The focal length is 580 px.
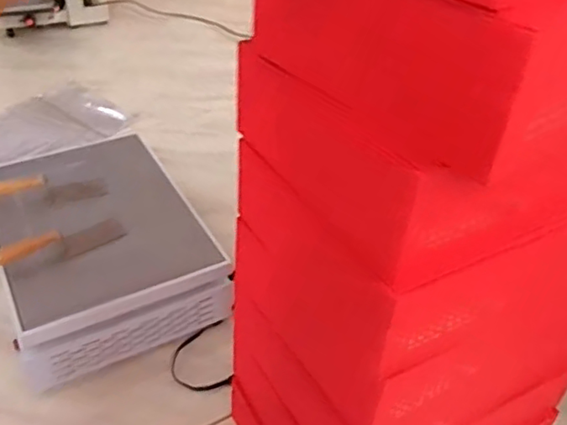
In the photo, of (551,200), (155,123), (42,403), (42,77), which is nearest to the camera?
(551,200)

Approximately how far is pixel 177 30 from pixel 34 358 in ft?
4.26

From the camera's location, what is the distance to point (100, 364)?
2.870ft

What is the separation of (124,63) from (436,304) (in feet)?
5.12

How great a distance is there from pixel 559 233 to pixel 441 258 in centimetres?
14.7

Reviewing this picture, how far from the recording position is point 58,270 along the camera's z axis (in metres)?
0.88

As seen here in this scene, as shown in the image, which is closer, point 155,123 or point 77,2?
point 155,123

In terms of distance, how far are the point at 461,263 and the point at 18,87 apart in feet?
5.78

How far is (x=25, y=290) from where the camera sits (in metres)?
0.85

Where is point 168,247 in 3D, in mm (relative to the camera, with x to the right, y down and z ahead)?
(-187, 57, 937)

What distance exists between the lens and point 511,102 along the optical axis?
0.32m

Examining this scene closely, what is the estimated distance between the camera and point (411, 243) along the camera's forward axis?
1.281 feet

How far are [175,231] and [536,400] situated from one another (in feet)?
1.89

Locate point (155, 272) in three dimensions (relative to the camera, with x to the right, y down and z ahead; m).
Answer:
(-0.201, 0.095, 0.907)

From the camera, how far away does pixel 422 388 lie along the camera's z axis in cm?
51.4

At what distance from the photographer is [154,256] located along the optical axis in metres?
0.93

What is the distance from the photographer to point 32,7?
1.72 metres

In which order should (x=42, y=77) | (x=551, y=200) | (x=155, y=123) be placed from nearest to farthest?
(x=551, y=200), (x=155, y=123), (x=42, y=77)

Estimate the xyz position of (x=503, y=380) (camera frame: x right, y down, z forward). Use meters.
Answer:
(0.242, 0.186, 0.651)

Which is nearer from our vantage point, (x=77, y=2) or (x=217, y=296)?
(x=217, y=296)

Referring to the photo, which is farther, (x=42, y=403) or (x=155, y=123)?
(x=155, y=123)

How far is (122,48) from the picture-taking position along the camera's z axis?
184.2 cm

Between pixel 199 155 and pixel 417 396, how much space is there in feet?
3.23
